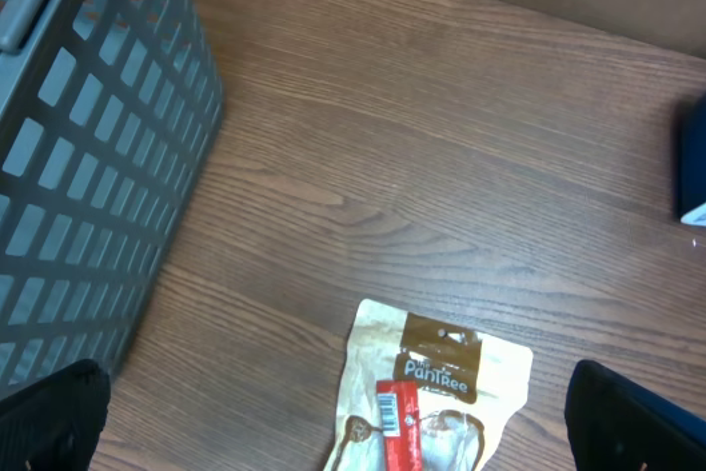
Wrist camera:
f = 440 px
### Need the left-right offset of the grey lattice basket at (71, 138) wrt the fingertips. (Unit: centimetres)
Left: 12.9 cm

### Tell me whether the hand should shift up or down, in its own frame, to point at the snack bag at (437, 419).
Down

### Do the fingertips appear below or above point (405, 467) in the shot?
Above

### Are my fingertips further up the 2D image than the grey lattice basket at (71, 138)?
No

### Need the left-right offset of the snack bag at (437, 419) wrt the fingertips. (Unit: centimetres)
Right: 8.7 cm

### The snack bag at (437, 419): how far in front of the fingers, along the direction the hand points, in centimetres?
Approx. 17.6 cm

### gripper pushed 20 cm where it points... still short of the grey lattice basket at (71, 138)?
No

